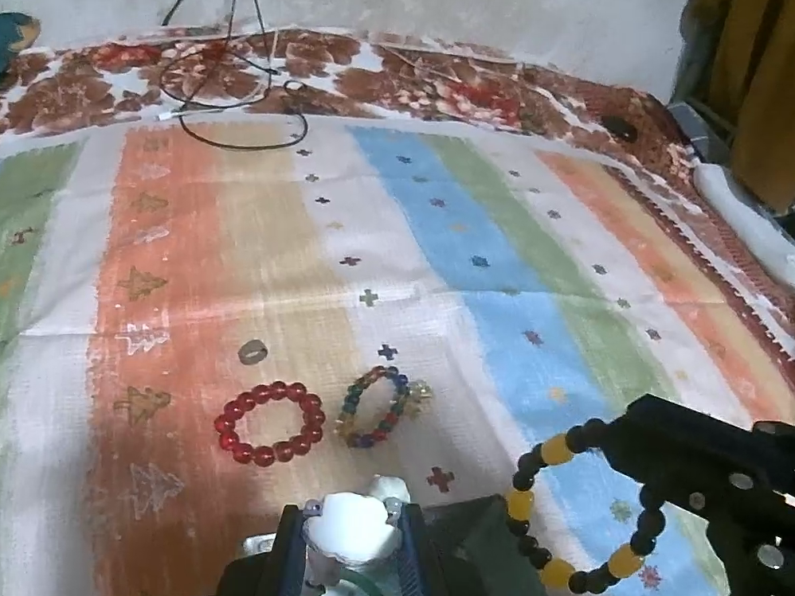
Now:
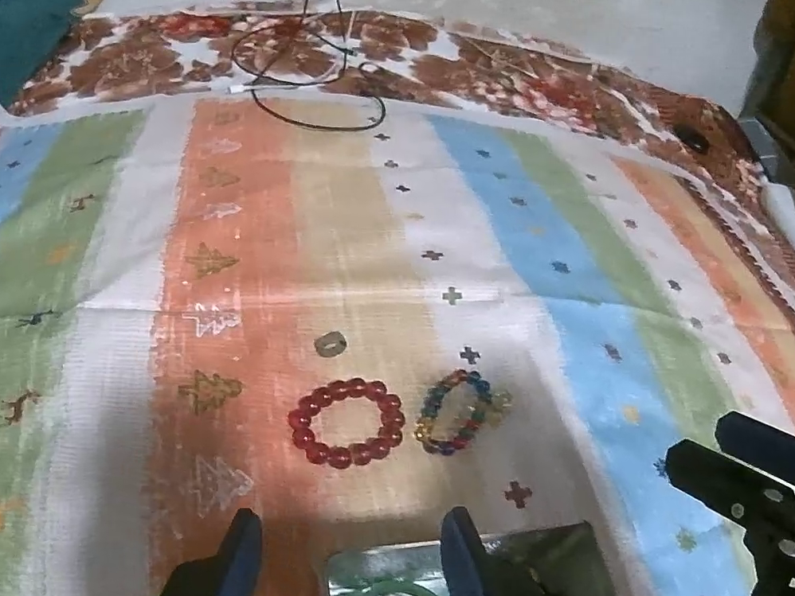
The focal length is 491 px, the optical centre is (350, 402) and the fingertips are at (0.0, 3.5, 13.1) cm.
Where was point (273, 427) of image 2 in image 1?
[201, 433]
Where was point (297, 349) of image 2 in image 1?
[222, 359]
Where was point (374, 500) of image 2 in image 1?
[298, 494]
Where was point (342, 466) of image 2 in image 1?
[267, 464]
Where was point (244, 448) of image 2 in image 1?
[174, 454]
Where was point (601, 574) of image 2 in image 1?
[527, 548]
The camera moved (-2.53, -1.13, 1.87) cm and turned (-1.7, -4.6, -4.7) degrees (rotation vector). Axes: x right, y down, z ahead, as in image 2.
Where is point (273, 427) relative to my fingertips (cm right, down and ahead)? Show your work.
Same point in image 1: (201, 433)
Lens distortion: too large to triangulate
Estimated depth ≈ 29.8 cm
Right of the camera = (x - centre x) * depth / focal length = (273 - 350) * 29.8 / 491 = -4.7 cm
Down from the camera = (y - centre y) * depth / focal length = (427 - 402) * 29.8 / 491 = 1.5 cm
Offset = (right, down, depth) - fingertips = (-4.7, 1.5, 29.8) - (0.0, 3.5, 13.1) = (-4.7, -2.0, 16.7) cm
Would the fingertips close on that exact spot? no
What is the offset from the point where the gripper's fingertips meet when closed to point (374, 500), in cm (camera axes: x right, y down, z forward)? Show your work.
Same point in image 1: (298, 494)
Lens distortion: small
Without the rotation = (298, 494) rotated by (1.7, 4.6, 4.7) degrees = (331, 476)
Shift in x = 331 - 374 = -43 px
Pixels from centre = 331 - 350 = -19 px
Depth = (focal length * move right - pixels from centre * move ahead) / shift = (491 * (-2.53) - (-19) * 1.87) / (-43) = (-1242.23 - (-35.53)) / (-43) = -1206.7 / (-43) = 28.1 cm
Right of the camera = (x - centre x) * depth / focal length = (374 - 350) * 28.1 / 491 = 1.4 cm
Down from the camera = (y - centre y) * depth / focal length = (500 - 402) * 28.1 / 491 = 5.6 cm
Offset = (right, down, depth) - fingertips = (1.4, 5.6, 28.1) - (0.0, 3.5, 13.1) = (1.4, 2.1, 15.0) cm
Would the fingertips close on that exact spot? no
